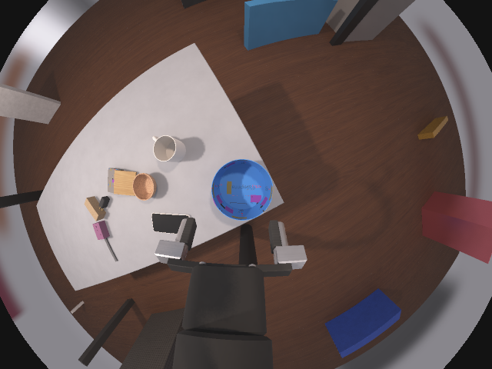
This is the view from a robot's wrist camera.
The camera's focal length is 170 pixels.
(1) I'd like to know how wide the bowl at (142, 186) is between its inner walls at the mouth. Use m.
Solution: 0.083
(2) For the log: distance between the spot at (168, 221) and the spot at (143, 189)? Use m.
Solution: 0.145
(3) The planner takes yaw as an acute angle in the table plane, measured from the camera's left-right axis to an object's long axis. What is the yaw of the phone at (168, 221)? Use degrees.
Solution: 0
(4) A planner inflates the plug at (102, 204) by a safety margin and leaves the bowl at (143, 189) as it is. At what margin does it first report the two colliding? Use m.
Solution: 0.172
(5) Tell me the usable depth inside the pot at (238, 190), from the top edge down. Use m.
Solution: 0.093
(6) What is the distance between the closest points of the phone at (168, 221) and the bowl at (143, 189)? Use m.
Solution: 0.056
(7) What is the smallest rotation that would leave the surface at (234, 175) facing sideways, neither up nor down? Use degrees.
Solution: 90
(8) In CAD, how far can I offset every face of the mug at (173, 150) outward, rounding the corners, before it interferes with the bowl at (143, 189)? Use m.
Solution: 0.072
